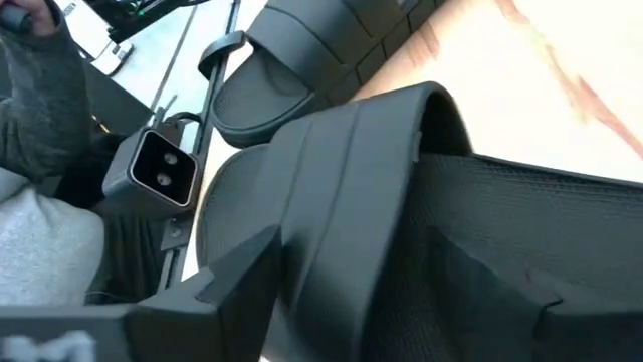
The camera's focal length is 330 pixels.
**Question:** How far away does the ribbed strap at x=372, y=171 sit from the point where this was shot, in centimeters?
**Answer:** It's about 9.4 cm away.

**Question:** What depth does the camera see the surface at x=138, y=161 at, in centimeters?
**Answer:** Approximately 19.9 cm.

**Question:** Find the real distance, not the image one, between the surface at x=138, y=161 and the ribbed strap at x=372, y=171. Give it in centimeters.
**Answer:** It's about 16.6 cm.

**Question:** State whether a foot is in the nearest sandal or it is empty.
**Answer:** The nearest sandal is empty.

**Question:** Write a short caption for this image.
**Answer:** Black slide sandals on a wooden surface

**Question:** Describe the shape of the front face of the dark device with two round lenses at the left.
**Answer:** Its front face is roughly a square with rounded corners.

